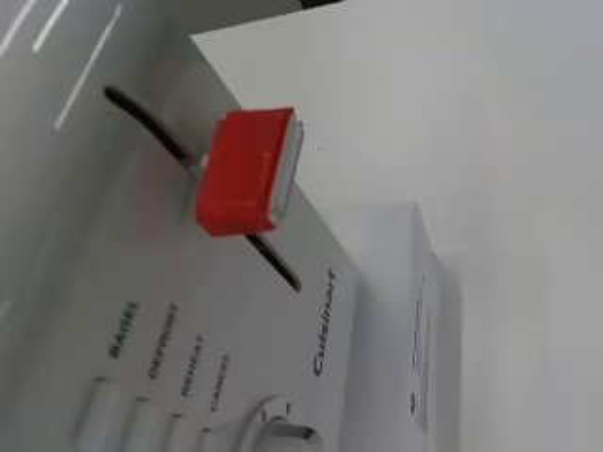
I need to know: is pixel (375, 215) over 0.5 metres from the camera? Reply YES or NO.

NO

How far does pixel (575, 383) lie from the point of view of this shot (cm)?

About 26.6 centimetres

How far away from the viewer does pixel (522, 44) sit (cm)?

About 38.8 centimetres

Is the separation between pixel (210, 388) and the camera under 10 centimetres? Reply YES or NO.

NO

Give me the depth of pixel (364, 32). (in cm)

About 45.3 centimetres

